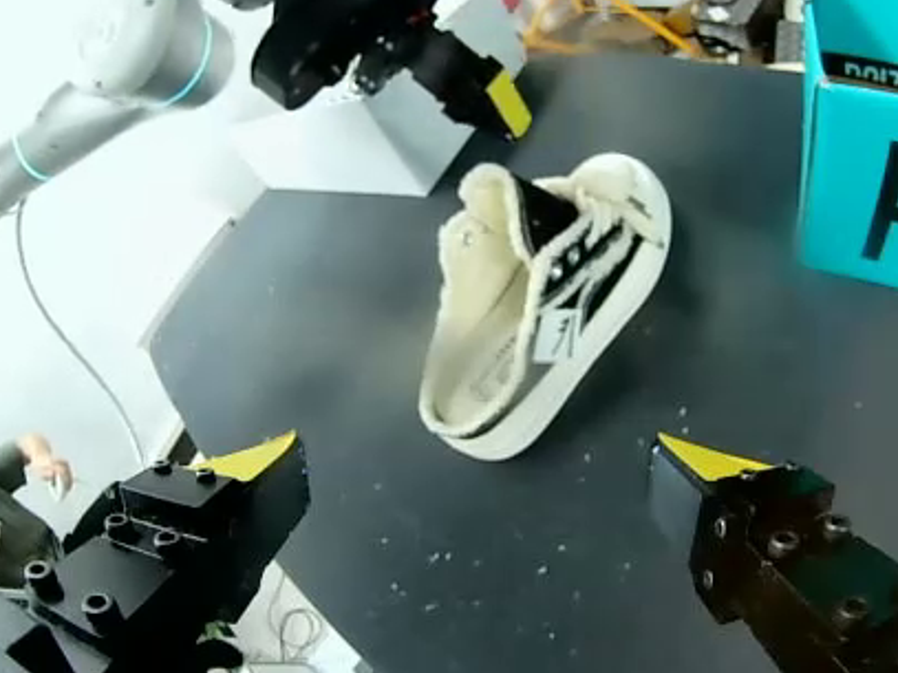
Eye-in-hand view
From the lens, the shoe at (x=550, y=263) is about 0.264 m away.
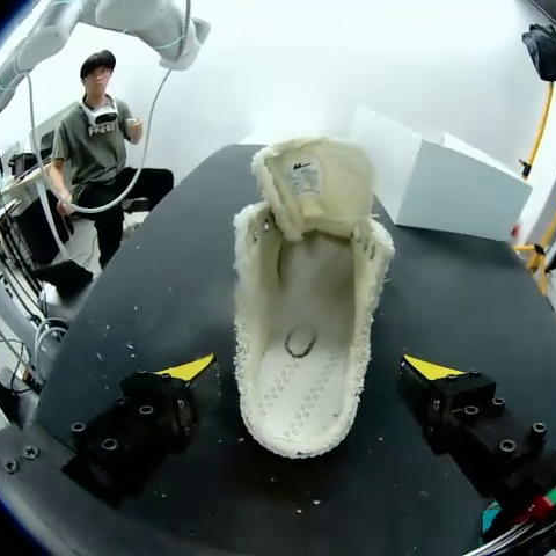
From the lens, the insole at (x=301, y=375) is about 0.162 m away.
